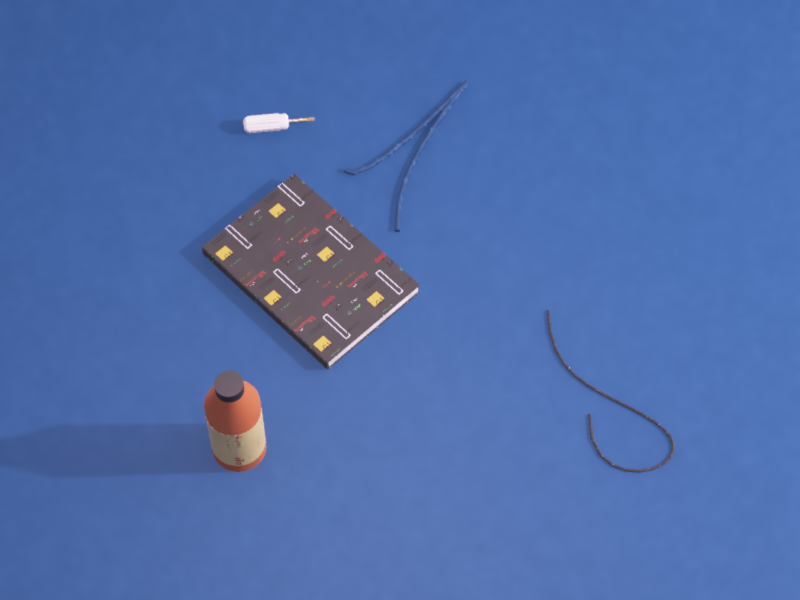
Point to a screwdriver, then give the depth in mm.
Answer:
(269, 122), 2450 mm

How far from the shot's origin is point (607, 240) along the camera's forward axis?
2.39 meters

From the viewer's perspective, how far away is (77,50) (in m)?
2.52

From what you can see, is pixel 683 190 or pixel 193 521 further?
pixel 683 190

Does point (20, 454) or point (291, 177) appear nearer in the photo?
point (20, 454)

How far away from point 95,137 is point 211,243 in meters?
0.21

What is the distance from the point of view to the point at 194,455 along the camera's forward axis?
225.9 cm

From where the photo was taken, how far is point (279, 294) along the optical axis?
233.8cm

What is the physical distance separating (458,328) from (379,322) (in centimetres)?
8.7

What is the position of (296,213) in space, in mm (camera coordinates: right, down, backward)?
(-117, -98, -2391)

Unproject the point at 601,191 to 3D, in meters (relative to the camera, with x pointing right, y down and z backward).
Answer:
(0.231, -0.124, -2.422)

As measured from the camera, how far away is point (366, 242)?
2371 mm

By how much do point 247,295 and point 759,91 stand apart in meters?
0.65

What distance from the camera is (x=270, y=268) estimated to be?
2.35m

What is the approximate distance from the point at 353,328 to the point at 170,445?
9.34 inches

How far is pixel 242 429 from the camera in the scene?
216.6 centimetres

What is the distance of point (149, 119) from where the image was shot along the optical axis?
247.5 centimetres

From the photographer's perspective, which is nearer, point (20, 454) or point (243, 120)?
point (20, 454)
